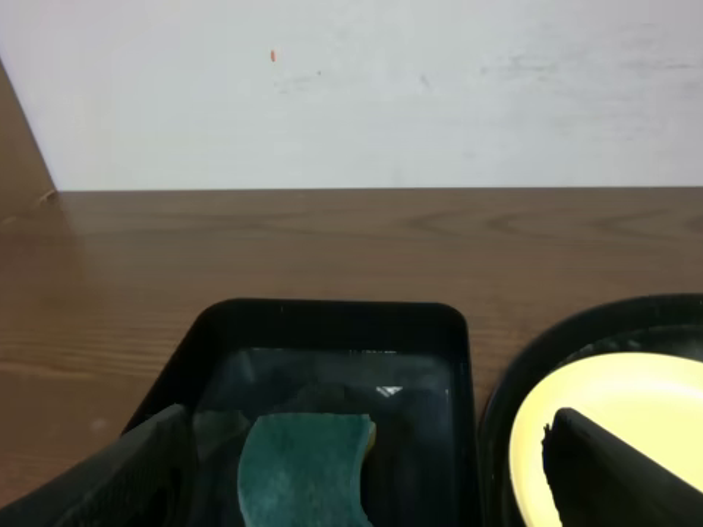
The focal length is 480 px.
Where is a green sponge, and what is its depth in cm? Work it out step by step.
Pixel: (305, 467)
Edges: (239, 469), (361, 469)
Apparent span = 361 - 239 = 122 px
Actual span: about 6.3 cm
Distance from the camera = focal length * actual span / apparent span = 480 * 6.3 / 122 = 24.8 cm
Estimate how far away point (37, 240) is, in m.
0.555
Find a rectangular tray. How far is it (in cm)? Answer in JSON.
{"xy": [324, 325], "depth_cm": 35.0}
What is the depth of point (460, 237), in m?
0.499
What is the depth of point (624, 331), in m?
0.350
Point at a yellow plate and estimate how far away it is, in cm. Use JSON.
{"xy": [661, 425], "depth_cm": 28.1}
